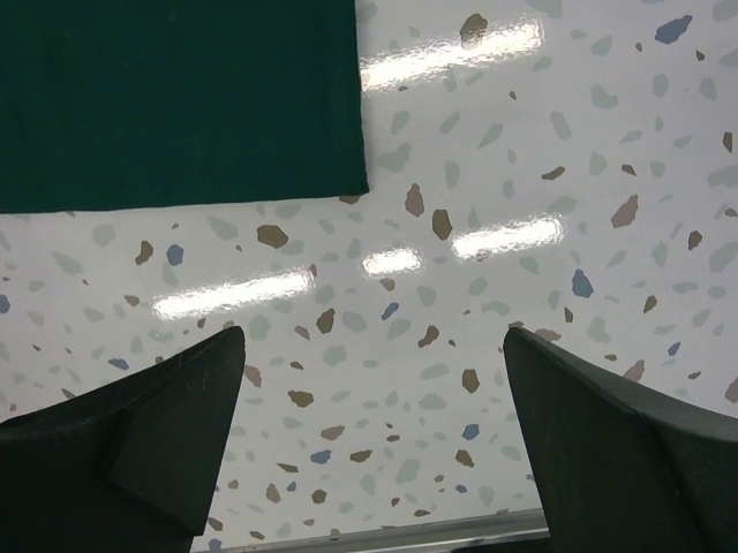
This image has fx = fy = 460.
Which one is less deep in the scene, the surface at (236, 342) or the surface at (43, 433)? The surface at (43, 433).
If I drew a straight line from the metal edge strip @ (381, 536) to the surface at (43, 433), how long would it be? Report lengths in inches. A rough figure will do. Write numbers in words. Fifteen inches.
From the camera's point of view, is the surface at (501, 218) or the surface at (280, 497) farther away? The surface at (280, 497).
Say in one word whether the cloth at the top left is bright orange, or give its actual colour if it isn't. Green
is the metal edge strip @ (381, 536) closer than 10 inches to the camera No.
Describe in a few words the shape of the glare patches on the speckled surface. Elongated, roughly rectangular streaks
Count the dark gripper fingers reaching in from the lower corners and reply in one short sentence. There are two gripper fingers.
